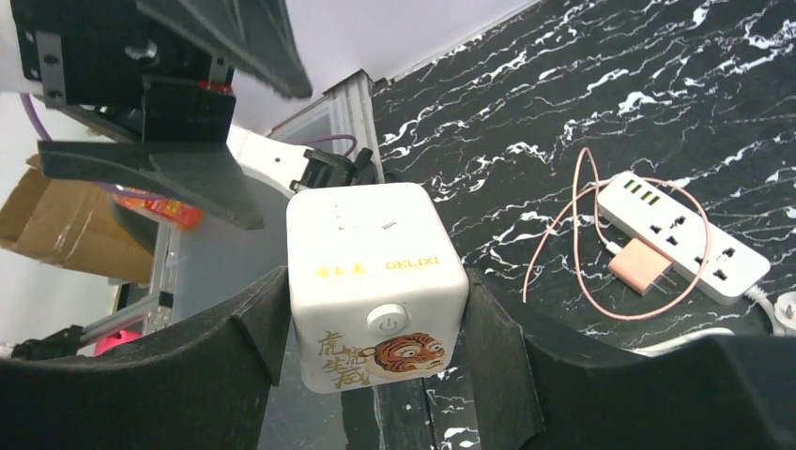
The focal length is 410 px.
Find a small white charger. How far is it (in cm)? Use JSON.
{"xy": [379, 285], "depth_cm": 12.2}
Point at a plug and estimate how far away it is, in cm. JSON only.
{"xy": [639, 264], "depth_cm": 40.9}
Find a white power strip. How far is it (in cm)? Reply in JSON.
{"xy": [645, 213], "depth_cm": 42.2}
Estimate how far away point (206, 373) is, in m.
0.079
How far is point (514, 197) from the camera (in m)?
0.535
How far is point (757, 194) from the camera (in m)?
0.407
